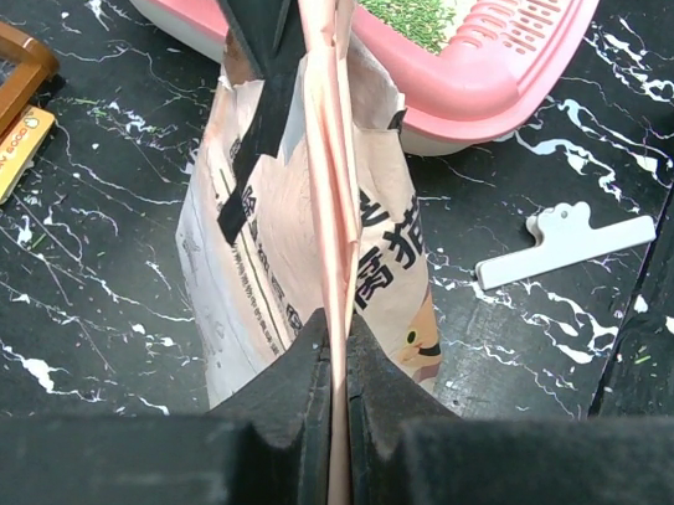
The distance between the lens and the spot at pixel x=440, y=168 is 424 millimeters.
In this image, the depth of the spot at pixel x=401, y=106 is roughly 206 millimeters.
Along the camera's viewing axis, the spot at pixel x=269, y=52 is 218 millimeters out.
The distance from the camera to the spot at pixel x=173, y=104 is 426 millimeters.
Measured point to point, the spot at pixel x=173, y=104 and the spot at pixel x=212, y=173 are 239 millimeters apart.
